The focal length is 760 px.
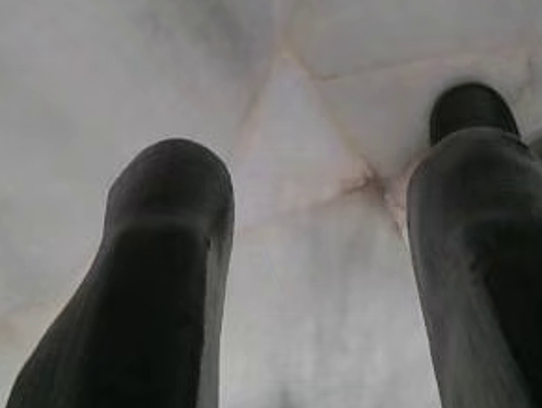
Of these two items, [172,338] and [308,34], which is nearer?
[172,338]

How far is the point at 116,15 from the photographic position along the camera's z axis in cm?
59.1

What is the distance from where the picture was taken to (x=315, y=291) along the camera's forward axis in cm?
62.2

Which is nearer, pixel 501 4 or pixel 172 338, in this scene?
pixel 172 338

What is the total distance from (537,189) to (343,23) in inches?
19.90

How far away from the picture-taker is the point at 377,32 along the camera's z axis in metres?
0.571

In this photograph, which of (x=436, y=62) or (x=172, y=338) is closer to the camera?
(x=172, y=338)

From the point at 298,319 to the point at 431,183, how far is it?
0.543 metres

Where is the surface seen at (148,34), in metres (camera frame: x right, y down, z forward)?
(-0.097, -0.134, 0.591)

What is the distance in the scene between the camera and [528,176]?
0.088 metres

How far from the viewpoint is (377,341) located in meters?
0.626

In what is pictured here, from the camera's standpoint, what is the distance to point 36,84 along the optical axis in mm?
613

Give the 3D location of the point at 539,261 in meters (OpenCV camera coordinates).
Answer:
(0.025, 0.005, 0.072)

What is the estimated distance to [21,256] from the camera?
2.134 ft

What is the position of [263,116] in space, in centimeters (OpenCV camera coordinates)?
(-0.6, -6.9, 59.4)

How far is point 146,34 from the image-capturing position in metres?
0.591

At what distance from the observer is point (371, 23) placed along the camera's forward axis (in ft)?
1.869

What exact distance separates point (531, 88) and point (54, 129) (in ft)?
1.242

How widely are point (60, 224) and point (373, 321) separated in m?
0.271

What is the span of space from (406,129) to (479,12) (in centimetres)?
10.3

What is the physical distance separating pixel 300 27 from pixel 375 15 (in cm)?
5.7
